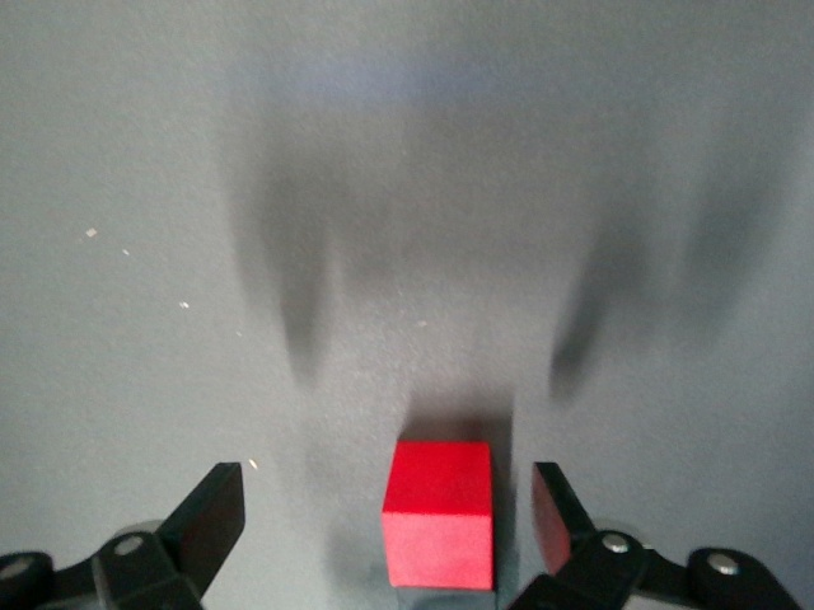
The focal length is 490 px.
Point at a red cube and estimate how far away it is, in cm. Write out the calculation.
Pixel: (436, 514)
Edges: (382, 515), (492, 515)
Size in the image = 492 − 382 = 110 px
Real size ≈ 3.4 cm
Distance = focal length × real size ÷ size in the image = 490 × 3.4 ÷ 110 = 15.1 cm
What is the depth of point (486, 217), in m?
0.146
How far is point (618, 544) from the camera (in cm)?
10.2
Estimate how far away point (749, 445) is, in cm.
16.8
